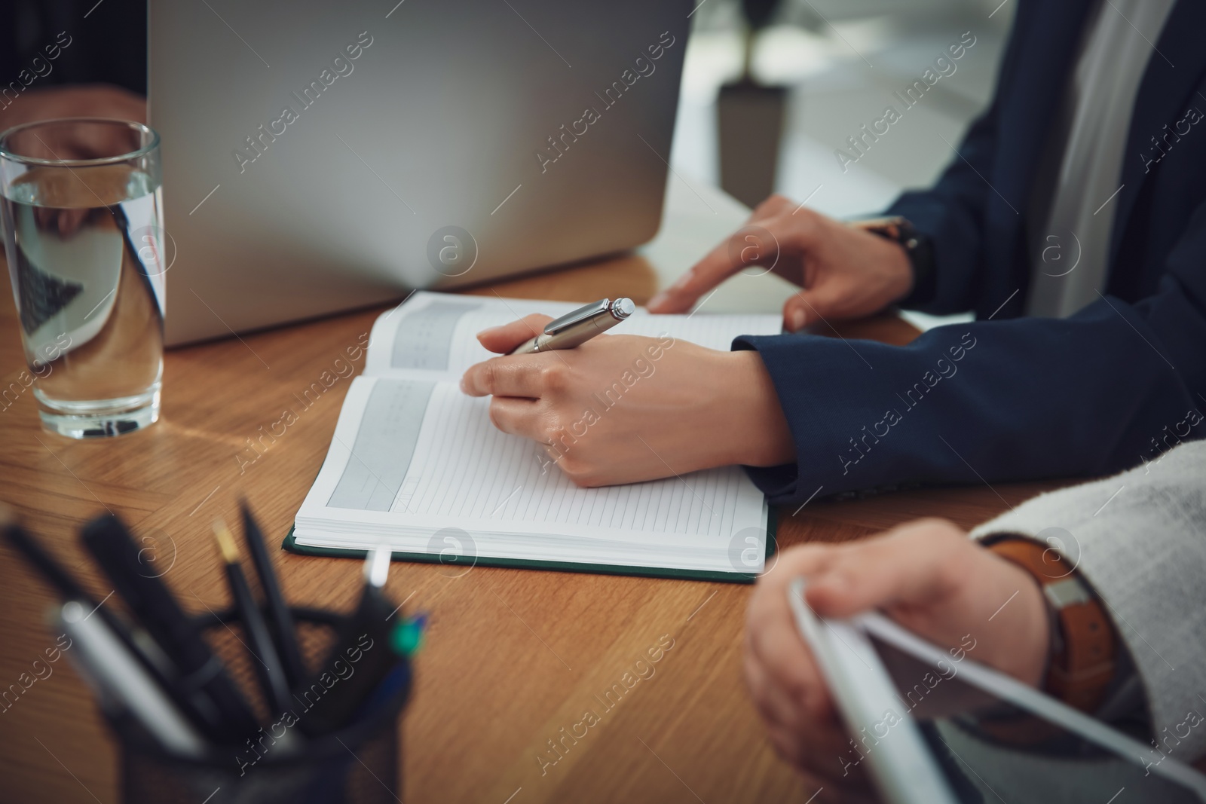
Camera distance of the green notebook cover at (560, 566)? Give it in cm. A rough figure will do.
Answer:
Roughly 57 cm.
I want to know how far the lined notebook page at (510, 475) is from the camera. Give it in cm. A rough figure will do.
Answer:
Roughly 62 cm.
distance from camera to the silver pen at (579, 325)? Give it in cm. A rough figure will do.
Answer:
Roughly 62 cm.
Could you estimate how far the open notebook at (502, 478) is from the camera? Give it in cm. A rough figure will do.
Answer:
Roughly 62 cm.
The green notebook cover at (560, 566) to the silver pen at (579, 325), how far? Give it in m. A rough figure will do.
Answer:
Roughly 0.12 m.
